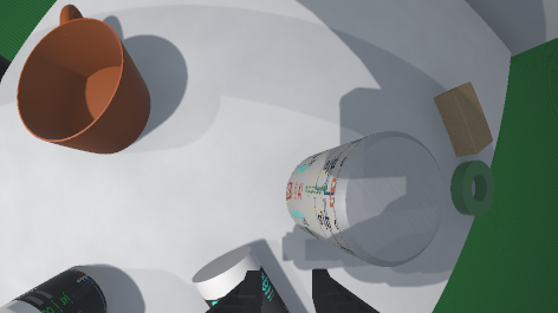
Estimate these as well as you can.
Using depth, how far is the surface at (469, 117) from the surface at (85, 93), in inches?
14.8
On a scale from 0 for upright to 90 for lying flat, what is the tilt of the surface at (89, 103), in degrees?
90
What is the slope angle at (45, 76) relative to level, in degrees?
89
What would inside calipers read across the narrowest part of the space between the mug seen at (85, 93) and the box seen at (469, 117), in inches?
11.3
